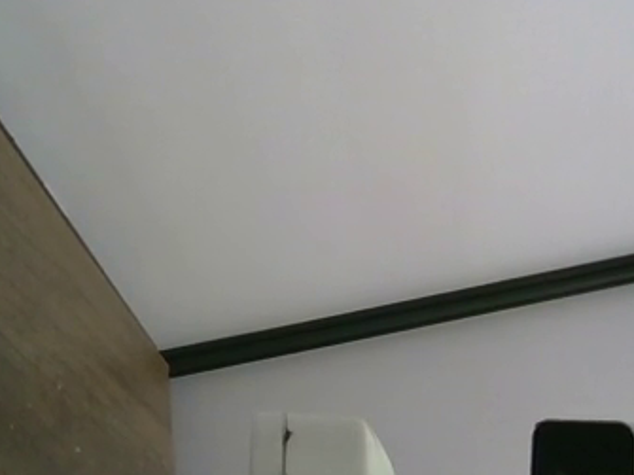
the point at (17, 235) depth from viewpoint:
57.3 centimeters
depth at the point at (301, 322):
97.1 centimeters
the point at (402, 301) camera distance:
96.9 centimeters
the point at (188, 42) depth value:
59.6 centimeters
